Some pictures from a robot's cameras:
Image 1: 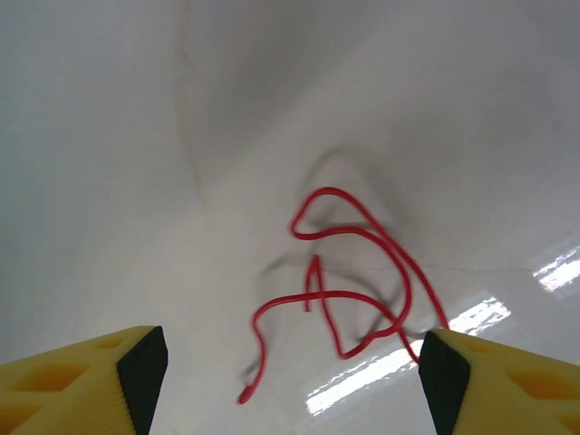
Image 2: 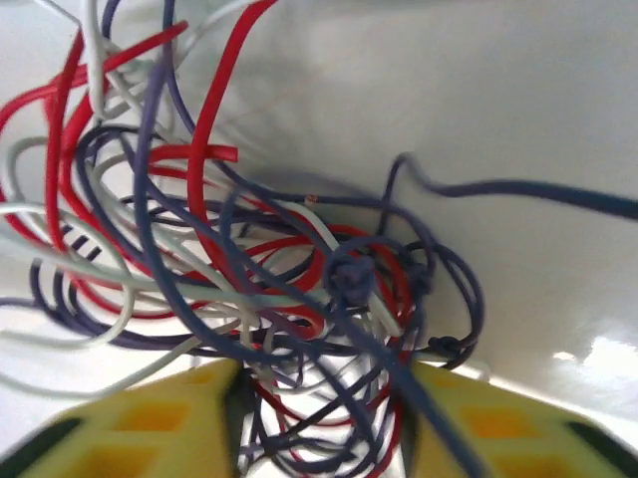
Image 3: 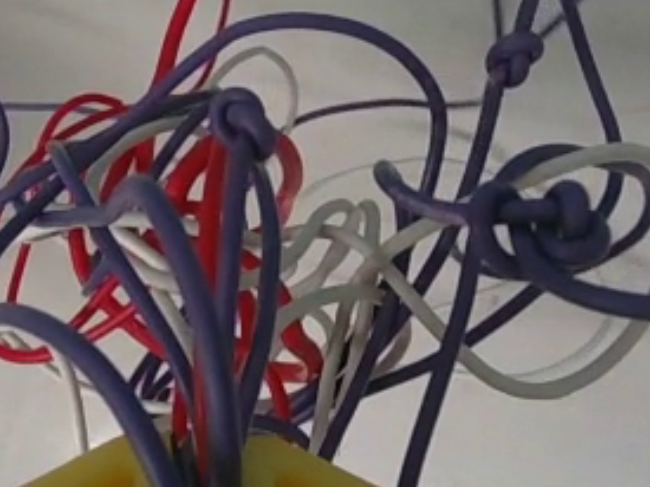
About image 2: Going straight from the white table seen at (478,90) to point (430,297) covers 48mm.
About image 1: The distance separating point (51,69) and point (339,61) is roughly 159mm.
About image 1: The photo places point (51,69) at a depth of 192mm.
